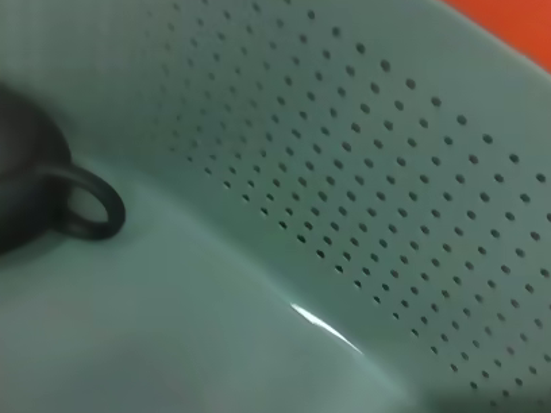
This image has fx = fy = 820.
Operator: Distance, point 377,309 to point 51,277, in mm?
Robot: 142 mm
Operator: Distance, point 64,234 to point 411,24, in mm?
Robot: 192 mm
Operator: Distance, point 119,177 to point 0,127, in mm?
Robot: 72 mm
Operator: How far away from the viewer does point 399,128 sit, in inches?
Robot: 11.0 in
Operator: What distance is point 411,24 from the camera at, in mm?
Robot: 254 mm
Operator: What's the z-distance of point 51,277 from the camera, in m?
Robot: 0.358 m
